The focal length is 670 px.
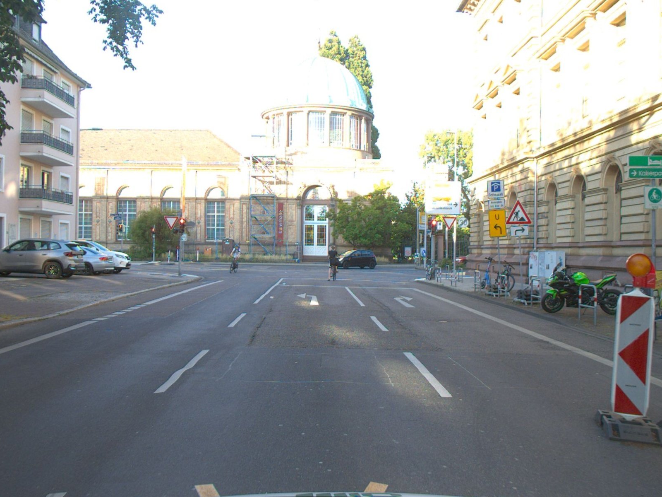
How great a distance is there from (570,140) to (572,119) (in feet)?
4.41

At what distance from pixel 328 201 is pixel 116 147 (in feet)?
85.3

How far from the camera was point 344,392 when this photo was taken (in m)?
7.25

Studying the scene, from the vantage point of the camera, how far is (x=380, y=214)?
66.8m

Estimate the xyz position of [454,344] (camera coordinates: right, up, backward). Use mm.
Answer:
(2101, -1554, -11399)

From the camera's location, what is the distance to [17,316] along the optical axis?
1537 cm

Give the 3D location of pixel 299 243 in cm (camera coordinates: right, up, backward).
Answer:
(-335, 54, -7127)

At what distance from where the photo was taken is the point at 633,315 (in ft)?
19.7

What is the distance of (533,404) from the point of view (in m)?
6.98

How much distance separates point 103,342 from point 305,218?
61.1 meters

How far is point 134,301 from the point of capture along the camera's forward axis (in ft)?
67.2

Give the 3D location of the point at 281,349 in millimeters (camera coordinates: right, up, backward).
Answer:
(-766, -1486, -10311)

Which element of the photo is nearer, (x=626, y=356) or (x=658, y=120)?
(x=626, y=356)

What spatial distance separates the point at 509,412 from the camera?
6.54 metres

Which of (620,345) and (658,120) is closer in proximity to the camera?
(620,345)

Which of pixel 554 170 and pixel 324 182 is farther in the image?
pixel 324 182

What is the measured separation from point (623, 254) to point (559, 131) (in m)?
7.56

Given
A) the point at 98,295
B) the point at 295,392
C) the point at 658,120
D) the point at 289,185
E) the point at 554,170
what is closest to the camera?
the point at 295,392

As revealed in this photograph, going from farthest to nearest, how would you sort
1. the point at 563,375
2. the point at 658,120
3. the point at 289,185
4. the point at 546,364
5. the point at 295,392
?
the point at 289,185, the point at 658,120, the point at 546,364, the point at 563,375, the point at 295,392

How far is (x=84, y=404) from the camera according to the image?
6.84 metres

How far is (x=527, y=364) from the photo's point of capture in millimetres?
9600

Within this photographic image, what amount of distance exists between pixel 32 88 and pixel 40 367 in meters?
28.7

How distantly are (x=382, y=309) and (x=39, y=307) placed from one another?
9.21m
